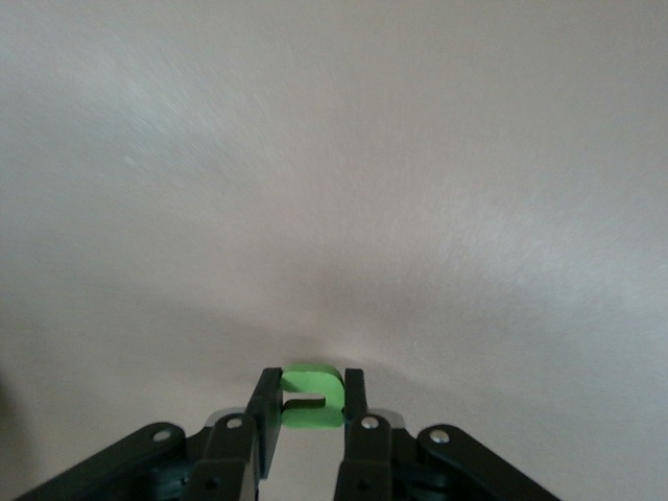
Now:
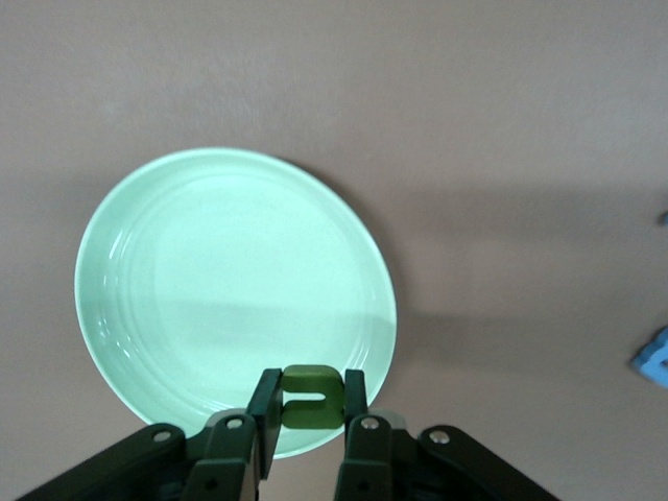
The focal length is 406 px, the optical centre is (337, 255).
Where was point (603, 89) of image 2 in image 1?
[323, 350]
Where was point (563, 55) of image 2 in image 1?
[287, 298]
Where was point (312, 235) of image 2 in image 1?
out of view
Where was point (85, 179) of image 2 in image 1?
out of view
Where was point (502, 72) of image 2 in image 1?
[215, 292]
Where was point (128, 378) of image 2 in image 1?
out of view
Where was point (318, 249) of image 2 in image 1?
out of view
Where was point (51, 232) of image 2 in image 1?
out of view
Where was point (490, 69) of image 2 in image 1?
[201, 283]
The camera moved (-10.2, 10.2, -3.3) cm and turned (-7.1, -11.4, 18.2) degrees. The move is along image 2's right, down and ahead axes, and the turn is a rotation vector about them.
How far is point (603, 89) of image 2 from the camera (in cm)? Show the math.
In image 1: (323, 350)
Lens distortion: small
With the camera's turn undone = (323, 350) rotated by (7.1, 11.4, -18.2) degrees = (425, 287)
Shift in y = 287 - 89 = 198 px
Pixels from centre = 287 - 255 = 32 px
Depth = (focal length * move down - pixels from centre * move ahead) / shift = (406 * 10.2 - 32 * (-3.3)) / 198 = (4141.2 - (-105.6)) / 198 = 4246.8 / 198 = 21.4 cm
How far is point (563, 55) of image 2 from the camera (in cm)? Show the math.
In image 1: (287, 298)
Lens distortion: small
With the camera's turn undone = (287, 298) rotated by (7.1, 11.4, -18.2) degrees = (375, 249)
Shift in y = 249 - 55 = 194 px
Pixels from centre = 249 - 255 = -6 px
Depth = (focal length * move down - pixels from centre * move ahead) / shift = (406 * 10.2 - (-6) * (-3.3)) / 194 = (4141.2 - 19.8) / 194 = 4121.4 / 194 = 21.2 cm
